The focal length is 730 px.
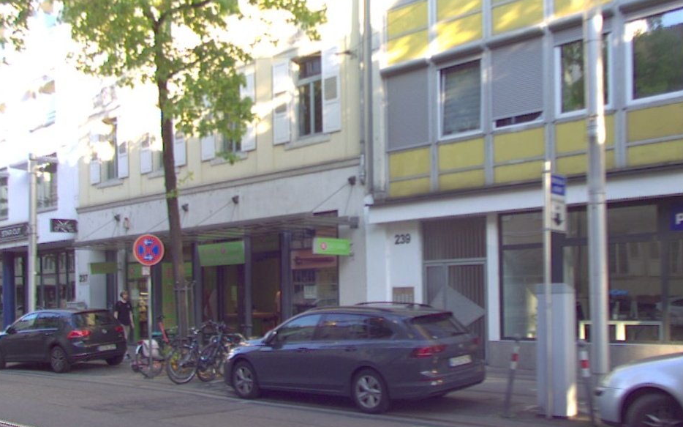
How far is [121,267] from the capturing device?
2328 centimetres

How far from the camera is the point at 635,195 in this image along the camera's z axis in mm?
12688

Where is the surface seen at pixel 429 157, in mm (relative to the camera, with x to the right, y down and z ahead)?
(1875, -1134, 15850)

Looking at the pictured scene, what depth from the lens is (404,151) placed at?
1627 centimetres

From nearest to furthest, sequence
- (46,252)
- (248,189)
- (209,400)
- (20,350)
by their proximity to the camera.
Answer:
(209,400), (20,350), (248,189), (46,252)

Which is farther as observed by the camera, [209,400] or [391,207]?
[391,207]

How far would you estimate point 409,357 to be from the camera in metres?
9.55

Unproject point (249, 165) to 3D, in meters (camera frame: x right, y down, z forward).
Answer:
(-2.47, -1.25, 19.78)

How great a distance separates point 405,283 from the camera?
16.1 m

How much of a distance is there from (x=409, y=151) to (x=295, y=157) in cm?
353

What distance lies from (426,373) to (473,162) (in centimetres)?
660

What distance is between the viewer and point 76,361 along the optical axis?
54.0 feet

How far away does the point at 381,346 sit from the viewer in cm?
985

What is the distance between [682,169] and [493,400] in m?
5.04

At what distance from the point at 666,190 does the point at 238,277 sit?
1328 centimetres

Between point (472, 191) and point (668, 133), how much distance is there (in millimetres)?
3757

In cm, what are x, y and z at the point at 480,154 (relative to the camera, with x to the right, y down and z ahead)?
(282, -113, 1505)

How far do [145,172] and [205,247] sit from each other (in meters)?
3.48

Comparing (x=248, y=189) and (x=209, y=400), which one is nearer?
(x=209, y=400)

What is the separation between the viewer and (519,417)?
927 cm

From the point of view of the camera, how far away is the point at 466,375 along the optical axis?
9734 mm

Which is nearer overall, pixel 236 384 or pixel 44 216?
pixel 236 384

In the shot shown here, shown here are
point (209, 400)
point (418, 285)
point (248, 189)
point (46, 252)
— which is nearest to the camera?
point (209, 400)
